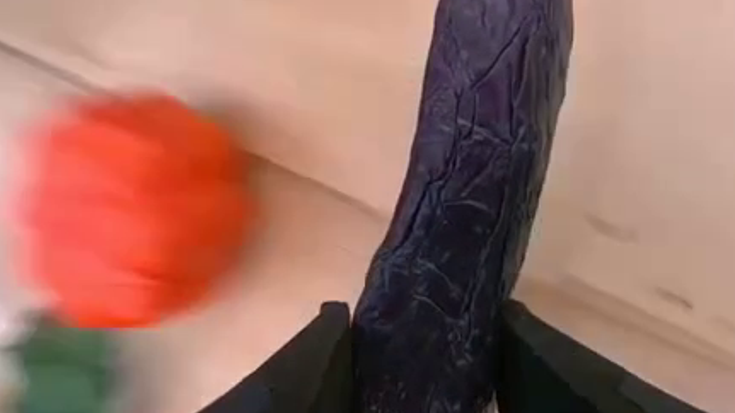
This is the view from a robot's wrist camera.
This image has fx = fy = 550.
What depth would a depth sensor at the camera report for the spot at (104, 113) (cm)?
16.7 cm.

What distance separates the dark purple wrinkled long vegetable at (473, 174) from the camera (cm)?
9.1 cm.

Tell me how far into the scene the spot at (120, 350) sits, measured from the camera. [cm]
25.2 cm.

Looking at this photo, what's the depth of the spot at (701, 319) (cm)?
13.6 cm.

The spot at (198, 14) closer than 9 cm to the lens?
No.

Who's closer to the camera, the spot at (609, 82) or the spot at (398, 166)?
The spot at (609, 82).

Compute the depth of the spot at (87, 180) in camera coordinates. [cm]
16.3 cm.

